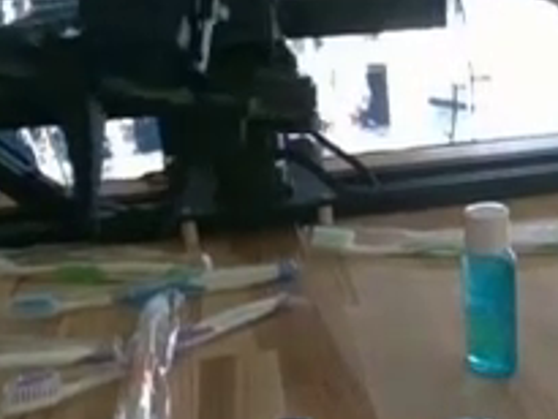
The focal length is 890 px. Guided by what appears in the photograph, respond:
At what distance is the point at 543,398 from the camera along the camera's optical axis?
43.1cm

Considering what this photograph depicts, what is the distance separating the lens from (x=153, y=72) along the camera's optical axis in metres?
0.520

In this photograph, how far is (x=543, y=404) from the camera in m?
0.428

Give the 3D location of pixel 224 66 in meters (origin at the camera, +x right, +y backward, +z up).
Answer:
(-0.036, -0.685, 0.104)

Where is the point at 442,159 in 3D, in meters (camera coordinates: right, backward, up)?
(0.150, -0.801, 0.046)

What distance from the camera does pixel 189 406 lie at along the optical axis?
0.472m

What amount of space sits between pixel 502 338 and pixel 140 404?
194mm

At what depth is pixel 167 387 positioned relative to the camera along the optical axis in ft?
1.625

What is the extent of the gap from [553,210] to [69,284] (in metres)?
0.374

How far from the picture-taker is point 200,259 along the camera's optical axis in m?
0.655

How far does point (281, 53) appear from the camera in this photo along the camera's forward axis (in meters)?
0.693

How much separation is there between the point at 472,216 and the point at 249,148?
0.303 meters

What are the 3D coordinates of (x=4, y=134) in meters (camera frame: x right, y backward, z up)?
(-0.207, -0.740, 0.055)

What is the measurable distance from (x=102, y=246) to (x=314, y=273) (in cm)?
18.4

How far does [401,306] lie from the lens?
559 mm

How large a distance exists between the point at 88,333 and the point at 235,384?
0.128 meters

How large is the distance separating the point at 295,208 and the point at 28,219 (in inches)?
8.34

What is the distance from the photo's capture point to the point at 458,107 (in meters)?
3.476
